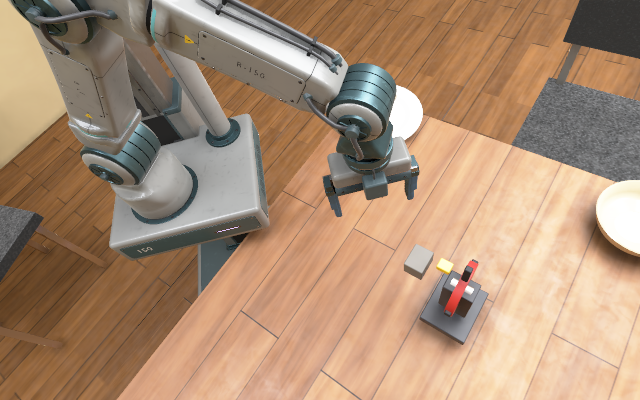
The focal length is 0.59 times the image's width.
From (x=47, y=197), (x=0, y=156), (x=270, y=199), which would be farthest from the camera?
(x=0, y=156)

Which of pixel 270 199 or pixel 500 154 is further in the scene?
pixel 270 199

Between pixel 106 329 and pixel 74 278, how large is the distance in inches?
13.99

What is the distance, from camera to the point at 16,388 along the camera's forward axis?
163.7 centimetres

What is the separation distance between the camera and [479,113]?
192.8 cm

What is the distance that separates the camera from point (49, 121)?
2489 mm

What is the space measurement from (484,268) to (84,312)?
175.5 centimetres

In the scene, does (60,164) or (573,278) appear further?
(60,164)

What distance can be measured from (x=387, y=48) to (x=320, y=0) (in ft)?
2.383

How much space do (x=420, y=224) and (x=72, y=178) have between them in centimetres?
214.0

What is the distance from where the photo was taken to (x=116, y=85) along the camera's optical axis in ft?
1.834

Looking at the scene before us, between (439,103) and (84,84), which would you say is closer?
(84,84)

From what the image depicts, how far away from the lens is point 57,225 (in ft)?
6.757

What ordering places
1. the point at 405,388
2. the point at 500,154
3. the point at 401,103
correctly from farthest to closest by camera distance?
the point at 401,103 → the point at 500,154 → the point at 405,388

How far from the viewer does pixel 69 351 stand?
5.507 ft

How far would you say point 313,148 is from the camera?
2008 millimetres

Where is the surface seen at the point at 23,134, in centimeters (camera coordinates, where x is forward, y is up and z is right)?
(239.8, 40.8, -184.8)

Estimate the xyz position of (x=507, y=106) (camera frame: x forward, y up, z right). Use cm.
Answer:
(191.8, 46.6, 93.4)

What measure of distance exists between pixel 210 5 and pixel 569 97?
51.94 inches

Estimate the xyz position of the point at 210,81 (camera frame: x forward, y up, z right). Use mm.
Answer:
(2438, 751, -694)

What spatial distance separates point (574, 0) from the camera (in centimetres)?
221.2

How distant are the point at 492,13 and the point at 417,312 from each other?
2170 millimetres

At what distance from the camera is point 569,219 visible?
82.3cm
